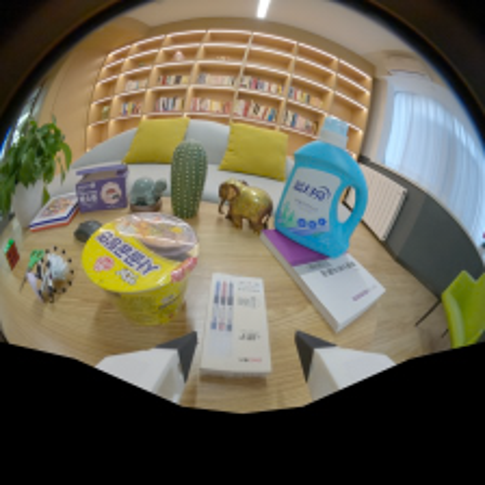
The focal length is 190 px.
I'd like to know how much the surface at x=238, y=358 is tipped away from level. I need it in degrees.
1

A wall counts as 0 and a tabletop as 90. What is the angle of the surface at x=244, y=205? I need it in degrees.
15

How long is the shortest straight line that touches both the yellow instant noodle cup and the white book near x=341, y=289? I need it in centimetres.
18

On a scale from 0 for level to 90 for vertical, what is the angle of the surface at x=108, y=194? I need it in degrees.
85

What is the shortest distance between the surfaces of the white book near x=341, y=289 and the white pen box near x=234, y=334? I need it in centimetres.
8

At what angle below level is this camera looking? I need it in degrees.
34

